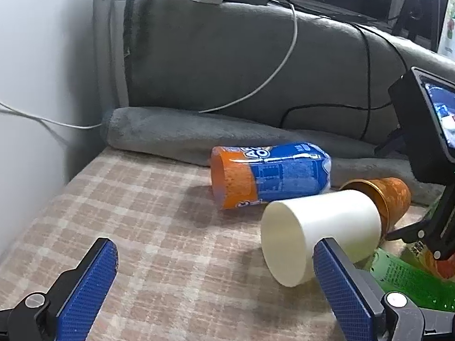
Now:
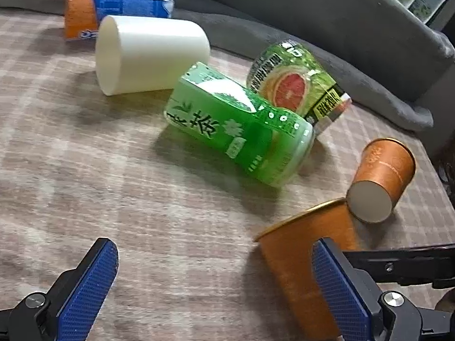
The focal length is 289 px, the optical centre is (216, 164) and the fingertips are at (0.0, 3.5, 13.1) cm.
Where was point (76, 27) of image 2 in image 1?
[233, 198]
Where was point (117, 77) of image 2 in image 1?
[303, 271]
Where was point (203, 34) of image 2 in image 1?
[373, 206]
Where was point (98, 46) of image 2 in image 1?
[263, 222]
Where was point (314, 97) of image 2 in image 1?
out of view
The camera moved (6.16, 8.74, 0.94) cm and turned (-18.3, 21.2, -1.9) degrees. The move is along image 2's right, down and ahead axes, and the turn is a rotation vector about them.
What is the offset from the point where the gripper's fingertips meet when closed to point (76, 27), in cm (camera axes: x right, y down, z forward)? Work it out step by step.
Match in image 1: (233, 198)
Lens distortion: too large to triangulate
Depth ≈ 24.8 cm
Right of the camera ≈ -14.4 cm
Down from the camera ≈ -14.1 cm
Offset = (right, down, depth) - fingertips = (-14.4, -14.1, 24.8) - (0.0, 3.5, 13.1) = (-14.4, -17.6, 11.7) cm
Would the fingertips close on that exact spot? no
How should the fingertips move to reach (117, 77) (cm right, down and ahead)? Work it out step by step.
Match in image 1: (303, 271)
Lens distortion: too large to triangulate
Depth ≈ 21.7 cm
Right of the camera ≈ -8.0 cm
Down from the camera ≈ -7.0 cm
Offset = (right, down, depth) - fingertips = (-8.0, -7.0, 21.7) - (0.0, 3.5, 13.1) = (-8.0, -10.5, 8.6) cm
Would the fingertips close on that exact spot? no
